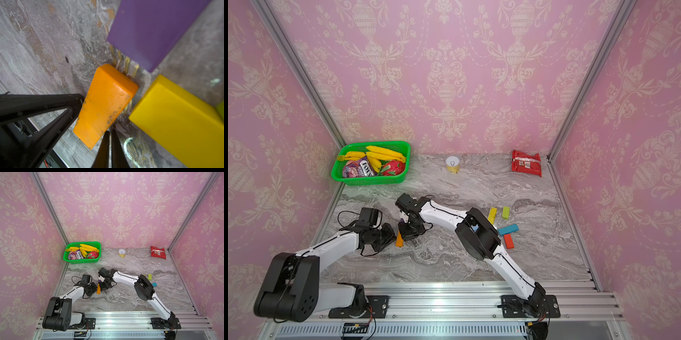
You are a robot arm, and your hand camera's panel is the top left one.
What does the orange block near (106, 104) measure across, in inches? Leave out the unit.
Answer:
1.1
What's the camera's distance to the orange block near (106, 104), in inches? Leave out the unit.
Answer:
2.6
